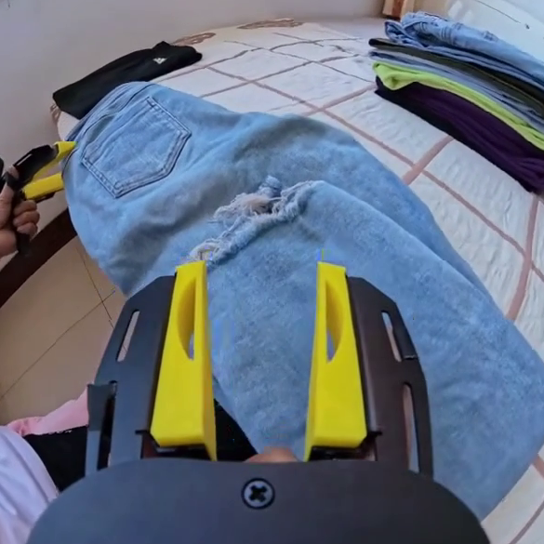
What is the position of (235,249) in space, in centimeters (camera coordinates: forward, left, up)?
(22.8, 3.2, 2.0)

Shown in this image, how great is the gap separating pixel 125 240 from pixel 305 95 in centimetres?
39.9

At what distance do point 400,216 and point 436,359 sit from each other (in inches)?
5.20

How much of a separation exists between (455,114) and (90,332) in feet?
4.17

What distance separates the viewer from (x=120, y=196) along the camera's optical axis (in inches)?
10.79

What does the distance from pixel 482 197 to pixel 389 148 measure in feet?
0.51

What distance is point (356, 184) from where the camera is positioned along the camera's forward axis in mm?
245

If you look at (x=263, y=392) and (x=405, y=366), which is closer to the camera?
(x=405, y=366)

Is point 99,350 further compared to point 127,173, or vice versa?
point 99,350

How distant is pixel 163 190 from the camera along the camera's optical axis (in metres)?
0.26

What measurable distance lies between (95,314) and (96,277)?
0.18 m

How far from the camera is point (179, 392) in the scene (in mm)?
65

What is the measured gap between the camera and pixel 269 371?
183mm

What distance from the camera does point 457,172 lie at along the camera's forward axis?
32.5 centimetres

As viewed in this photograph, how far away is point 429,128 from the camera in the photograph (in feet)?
1.27

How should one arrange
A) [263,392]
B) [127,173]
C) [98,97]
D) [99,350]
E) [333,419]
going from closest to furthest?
[333,419] → [263,392] → [127,173] → [98,97] → [99,350]

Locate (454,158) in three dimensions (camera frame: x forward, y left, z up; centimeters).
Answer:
(34.5, -29.5, 19.0)

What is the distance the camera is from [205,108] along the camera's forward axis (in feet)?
1.01

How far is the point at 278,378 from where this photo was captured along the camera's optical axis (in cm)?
18.0

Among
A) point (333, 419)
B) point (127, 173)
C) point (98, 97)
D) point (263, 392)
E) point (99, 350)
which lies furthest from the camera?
point (99, 350)

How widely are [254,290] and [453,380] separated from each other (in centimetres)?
17.2

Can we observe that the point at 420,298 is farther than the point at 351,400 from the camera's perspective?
Yes

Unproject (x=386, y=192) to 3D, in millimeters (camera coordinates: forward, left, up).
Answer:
(238, -112, 80)
